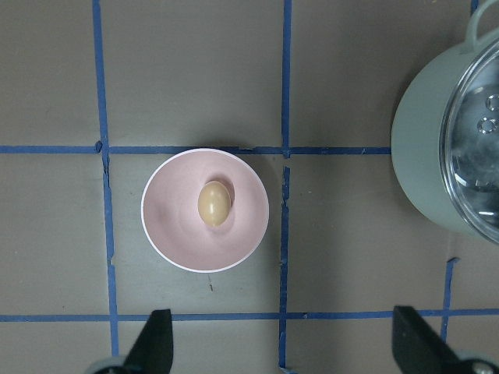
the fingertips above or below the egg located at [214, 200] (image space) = below
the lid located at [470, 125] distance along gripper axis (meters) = 0.298
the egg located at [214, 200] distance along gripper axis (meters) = 0.296
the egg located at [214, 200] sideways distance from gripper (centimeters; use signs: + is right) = -6.2
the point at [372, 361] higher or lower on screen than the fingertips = lower
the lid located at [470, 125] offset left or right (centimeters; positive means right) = 25.4
